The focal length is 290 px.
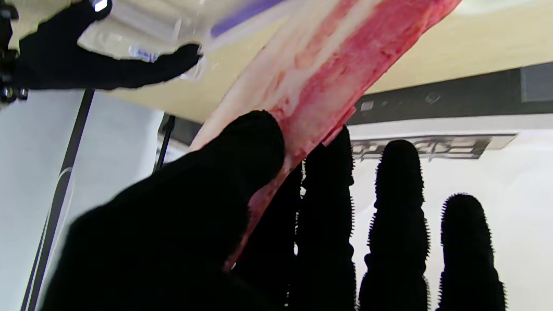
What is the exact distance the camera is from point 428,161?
1.527ft

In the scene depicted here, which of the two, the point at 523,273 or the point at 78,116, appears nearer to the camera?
the point at 523,273

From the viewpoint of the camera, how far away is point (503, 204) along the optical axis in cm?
37.6

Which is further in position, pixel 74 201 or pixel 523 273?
pixel 74 201

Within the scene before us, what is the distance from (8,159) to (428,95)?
132.5 centimetres

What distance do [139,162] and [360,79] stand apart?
4.690 ft

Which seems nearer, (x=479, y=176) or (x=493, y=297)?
(x=493, y=297)

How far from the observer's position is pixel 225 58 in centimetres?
49.3

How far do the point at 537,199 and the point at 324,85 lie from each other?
1.382 ft

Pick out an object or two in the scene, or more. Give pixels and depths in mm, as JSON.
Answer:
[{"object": "slice", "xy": [341, 57], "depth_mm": 106}]

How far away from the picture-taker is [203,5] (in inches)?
14.44

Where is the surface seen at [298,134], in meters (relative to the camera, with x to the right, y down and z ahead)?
(0.009, -0.008, 0.110)

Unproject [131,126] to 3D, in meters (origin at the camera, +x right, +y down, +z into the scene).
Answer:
(-0.652, -0.130, 1.336)

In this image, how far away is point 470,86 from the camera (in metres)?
0.456

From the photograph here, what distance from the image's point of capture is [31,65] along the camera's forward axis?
0.298 meters

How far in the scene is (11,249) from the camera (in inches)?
40.77

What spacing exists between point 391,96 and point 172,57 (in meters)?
0.404

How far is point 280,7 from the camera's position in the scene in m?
0.303
